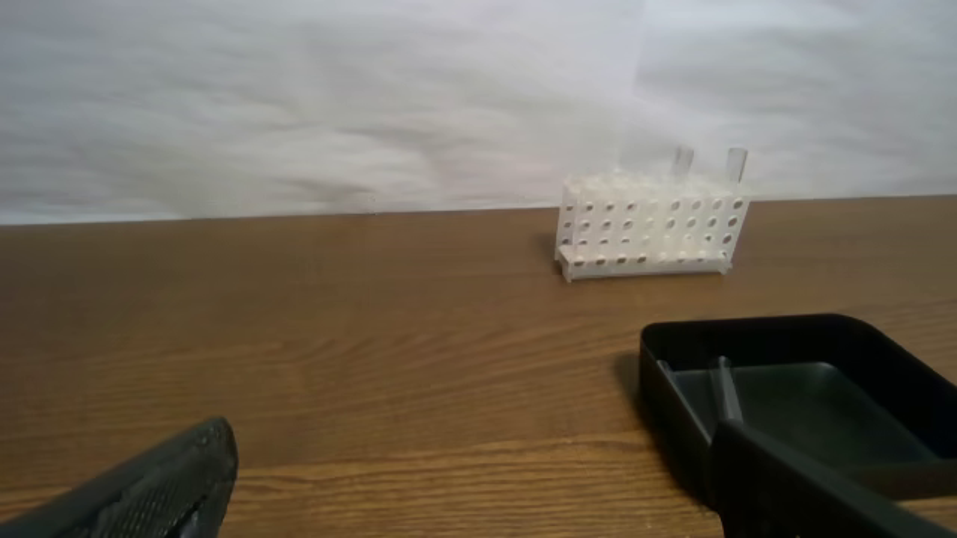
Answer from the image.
Moving straight along its axis, the tool tip reaches the level of the black tray seen at x=842, y=395 after 21.1cm.
Distance from the claw tips to the white perforated plastic rack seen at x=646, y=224 is estimated at 42.4cm.
Compared with the fingertips, the black tray seen at x=842, y=395 sits off to the side by 26.8cm right.
